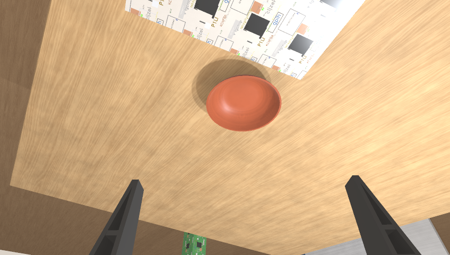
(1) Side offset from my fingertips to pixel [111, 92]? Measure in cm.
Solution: left: 21.4 centimeters
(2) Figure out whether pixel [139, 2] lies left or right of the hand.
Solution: left
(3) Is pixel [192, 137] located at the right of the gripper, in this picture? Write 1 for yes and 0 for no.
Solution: 0
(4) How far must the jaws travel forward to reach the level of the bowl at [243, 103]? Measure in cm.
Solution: around 29.1 centimeters
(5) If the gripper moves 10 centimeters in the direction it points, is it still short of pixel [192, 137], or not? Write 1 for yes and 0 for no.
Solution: 1
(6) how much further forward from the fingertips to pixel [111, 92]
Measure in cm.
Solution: around 30.3 centimeters
